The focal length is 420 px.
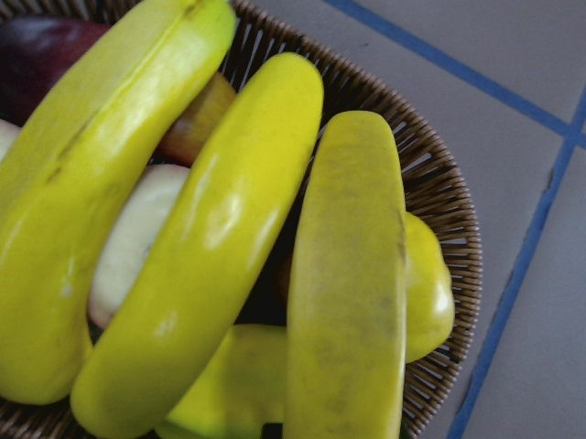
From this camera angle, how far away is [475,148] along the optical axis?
28.0 cm

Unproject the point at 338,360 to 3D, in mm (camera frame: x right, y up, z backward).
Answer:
(11, -37, -108)

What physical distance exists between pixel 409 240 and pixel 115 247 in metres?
0.12

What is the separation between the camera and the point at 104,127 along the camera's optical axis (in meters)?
0.14

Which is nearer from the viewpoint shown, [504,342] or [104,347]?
[104,347]

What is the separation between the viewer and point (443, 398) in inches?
8.75

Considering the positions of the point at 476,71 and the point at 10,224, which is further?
the point at 476,71

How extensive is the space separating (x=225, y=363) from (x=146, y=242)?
0.05m

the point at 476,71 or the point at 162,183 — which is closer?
the point at 162,183

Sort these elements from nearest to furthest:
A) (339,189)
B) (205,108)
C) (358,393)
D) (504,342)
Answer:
(358,393), (339,189), (205,108), (504,342)

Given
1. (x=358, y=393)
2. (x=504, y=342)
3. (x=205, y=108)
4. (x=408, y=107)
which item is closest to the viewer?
(x=358, y=393)

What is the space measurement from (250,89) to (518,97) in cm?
20.7

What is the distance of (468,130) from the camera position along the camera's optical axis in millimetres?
279

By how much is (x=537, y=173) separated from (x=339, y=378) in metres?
0.25

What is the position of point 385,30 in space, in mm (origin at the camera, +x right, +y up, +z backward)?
(59, 121, -272)

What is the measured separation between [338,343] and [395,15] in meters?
0.24

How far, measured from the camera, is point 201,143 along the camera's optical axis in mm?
187

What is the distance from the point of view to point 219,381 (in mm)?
157

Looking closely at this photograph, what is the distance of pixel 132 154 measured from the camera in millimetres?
148

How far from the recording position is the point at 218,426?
0.15 m

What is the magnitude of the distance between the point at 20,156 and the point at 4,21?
3.68 inches

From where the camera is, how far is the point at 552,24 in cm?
29.3

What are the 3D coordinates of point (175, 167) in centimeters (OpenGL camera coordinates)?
(-4.9, 2.1, -17.4)
